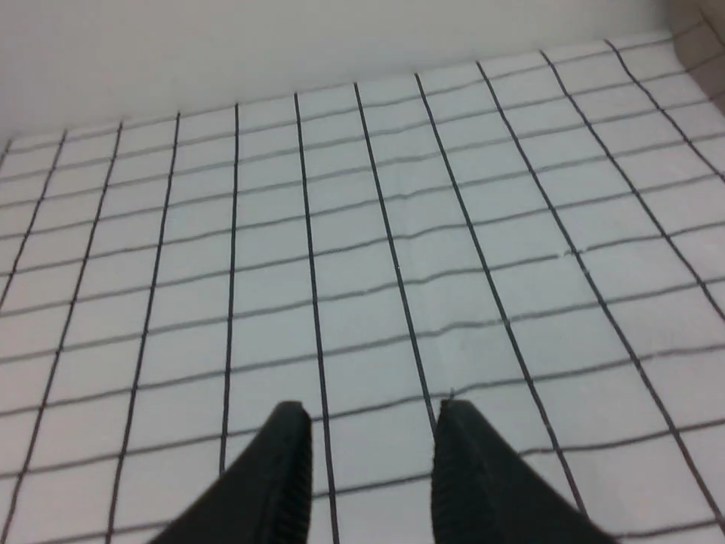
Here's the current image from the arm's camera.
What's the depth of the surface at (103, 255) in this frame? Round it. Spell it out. Forty-three centimetres.
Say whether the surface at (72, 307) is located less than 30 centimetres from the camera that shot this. No.
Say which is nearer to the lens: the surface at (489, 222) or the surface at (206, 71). The surface at (489, 222).
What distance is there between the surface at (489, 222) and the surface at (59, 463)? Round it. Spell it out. Twenty-six centimetres.
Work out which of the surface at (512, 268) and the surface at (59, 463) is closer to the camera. The surface at (59, 463).
